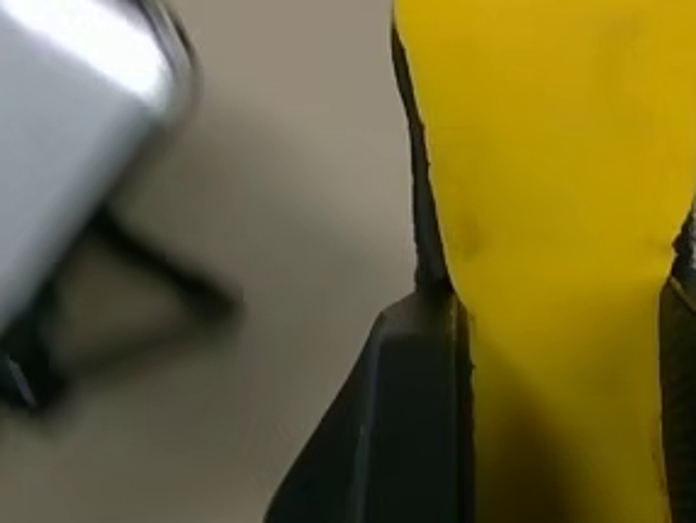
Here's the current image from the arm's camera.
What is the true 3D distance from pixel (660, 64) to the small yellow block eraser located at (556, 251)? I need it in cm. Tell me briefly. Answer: 2.3 cm
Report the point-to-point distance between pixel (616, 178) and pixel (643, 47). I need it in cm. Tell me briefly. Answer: About 1.5 cm apart.
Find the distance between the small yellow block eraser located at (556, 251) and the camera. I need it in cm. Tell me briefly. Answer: About 9.2 cm from the camera.
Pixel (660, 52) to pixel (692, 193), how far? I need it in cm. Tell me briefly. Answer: Best guess: 1.5 cm.
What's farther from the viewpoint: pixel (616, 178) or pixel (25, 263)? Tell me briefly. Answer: pixel (25, 263)
